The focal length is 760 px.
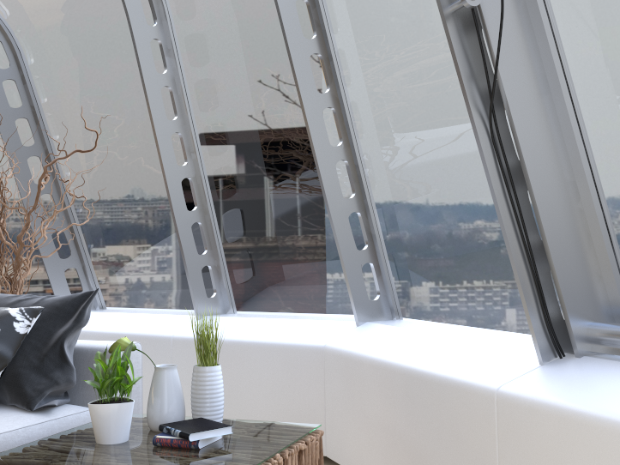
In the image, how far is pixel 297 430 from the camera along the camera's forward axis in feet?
9.82

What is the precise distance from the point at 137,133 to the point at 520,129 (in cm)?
325

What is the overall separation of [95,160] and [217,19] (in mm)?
1597

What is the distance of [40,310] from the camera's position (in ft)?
11.8

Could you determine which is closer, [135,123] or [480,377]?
[480,377]

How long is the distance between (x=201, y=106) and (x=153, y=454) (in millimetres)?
2659

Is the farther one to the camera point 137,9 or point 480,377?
point 137,9

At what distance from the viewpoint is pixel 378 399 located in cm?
345

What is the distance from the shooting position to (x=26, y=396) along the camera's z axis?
11.1 feet

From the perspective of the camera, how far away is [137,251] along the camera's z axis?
5.55 meters

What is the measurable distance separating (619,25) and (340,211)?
2.05 m

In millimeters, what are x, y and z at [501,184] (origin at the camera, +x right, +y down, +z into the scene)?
(668, -170, 2652)

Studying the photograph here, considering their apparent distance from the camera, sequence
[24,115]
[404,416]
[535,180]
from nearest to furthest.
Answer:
[535,180]
[404,416]
[24,115]

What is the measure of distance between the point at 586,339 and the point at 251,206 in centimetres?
258

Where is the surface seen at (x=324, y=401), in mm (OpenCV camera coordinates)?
(77, 892, 4043)

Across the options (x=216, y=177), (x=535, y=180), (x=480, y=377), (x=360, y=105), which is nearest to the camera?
(x=535, y=180)

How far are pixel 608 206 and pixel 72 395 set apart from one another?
263 centimetres

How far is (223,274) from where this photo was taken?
5085mm

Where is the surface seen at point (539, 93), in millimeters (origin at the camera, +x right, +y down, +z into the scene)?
(799, -484, 2626)

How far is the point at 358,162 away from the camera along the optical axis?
4.20 metres

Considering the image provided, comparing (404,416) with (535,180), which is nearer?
(535,180)

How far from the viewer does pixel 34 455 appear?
8.83ft

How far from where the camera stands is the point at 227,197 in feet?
16.1
